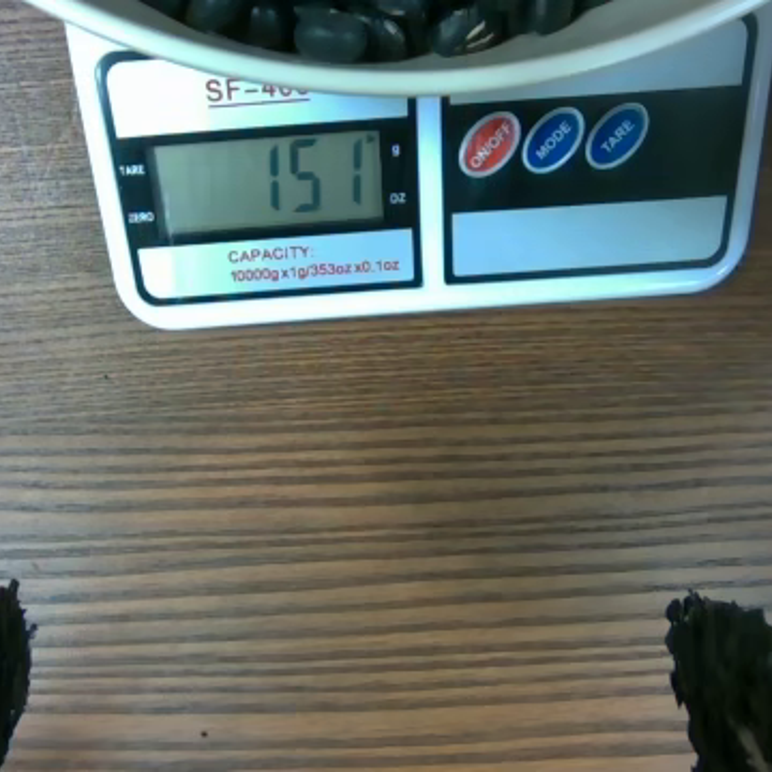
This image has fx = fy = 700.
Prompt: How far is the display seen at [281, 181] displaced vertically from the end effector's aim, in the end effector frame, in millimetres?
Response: up by 45 millimeters

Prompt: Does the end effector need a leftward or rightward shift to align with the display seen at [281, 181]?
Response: left

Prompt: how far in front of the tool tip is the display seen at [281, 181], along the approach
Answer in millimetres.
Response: about 92 millimeters

